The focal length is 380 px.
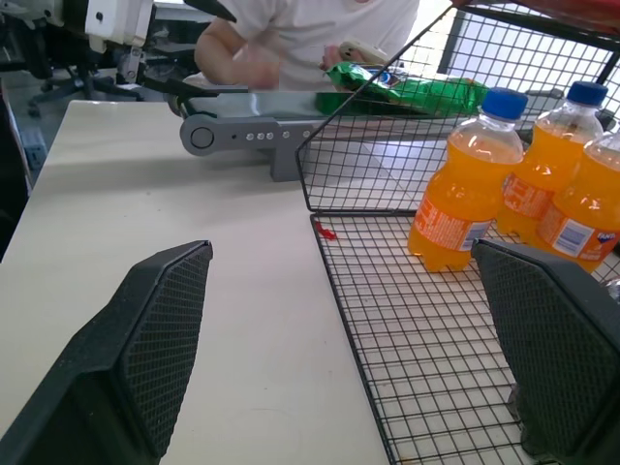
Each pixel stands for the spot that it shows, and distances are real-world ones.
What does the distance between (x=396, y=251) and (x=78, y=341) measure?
32.9 centimetres

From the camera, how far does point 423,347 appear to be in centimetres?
27.7

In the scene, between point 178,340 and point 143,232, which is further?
point 143,232

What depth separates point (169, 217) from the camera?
36.4 centimetres

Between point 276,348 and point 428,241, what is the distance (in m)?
0.16

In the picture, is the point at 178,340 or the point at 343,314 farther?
the point at 343,314

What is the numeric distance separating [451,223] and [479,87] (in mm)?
230

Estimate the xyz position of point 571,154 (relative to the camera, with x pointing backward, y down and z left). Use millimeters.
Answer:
(-342, -68, -236)

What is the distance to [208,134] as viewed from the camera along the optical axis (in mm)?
381

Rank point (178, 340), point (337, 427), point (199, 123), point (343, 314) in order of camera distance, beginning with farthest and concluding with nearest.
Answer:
point (199, 123) > point (343, 314) > point (337, 427) > point (178, 340)

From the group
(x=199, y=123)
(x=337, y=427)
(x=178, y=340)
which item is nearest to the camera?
(x=178, y=340)

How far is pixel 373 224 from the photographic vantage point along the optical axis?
39.7cm

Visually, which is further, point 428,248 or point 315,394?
point 428,248

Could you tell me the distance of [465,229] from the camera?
0.31 m

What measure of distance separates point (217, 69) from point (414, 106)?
50.4 centimetres

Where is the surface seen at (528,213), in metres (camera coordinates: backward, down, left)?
(-0.381, -0.017, -0.221)

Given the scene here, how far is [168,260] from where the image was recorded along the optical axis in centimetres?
7.8

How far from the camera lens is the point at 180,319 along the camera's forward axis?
78 millimetres

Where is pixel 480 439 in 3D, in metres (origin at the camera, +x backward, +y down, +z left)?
(-0.226, 0.125, -0.103)

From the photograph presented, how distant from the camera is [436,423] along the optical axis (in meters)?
0.23

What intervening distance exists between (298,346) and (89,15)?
305mm

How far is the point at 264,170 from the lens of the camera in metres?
0.46

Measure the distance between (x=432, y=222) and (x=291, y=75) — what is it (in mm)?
709
